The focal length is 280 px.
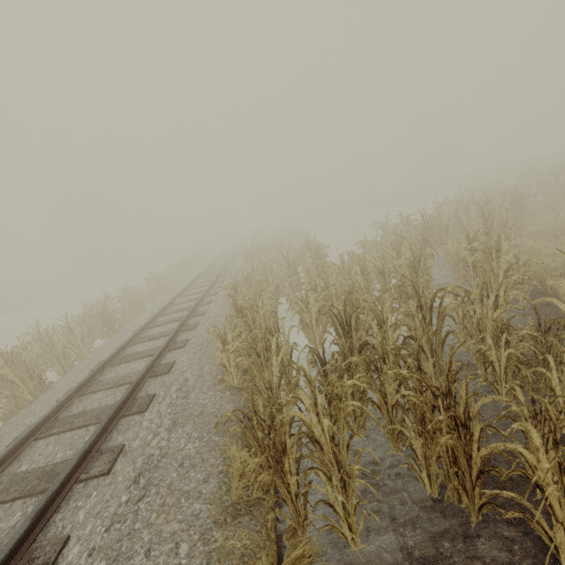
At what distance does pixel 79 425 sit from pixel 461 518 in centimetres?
577

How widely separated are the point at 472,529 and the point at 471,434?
1.00 meters

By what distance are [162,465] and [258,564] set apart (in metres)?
1.76

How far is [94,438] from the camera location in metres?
4.20

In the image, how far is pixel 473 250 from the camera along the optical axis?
7098 mm

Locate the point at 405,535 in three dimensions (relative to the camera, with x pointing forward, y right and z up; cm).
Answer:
(290, 127, -260)

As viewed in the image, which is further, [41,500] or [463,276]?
[463,276]

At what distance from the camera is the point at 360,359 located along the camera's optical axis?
147 inches

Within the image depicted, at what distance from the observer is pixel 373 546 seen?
288 cm

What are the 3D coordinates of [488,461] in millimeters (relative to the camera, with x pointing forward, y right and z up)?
(3398, 2480, -2151)

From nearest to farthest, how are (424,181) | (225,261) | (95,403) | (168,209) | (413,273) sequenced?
(95,403) < (413,273) < (225,261) < (424,181) < (168,209)

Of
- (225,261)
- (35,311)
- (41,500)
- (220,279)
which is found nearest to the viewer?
(41,500)

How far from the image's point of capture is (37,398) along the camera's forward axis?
276 inches

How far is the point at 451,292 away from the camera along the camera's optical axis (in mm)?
4113

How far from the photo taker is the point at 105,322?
11484 mm

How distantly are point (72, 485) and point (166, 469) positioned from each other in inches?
45.4

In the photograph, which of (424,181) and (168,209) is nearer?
(424,181)

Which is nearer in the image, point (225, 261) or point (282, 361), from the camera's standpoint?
point (282, 361)

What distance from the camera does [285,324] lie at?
9250 mm
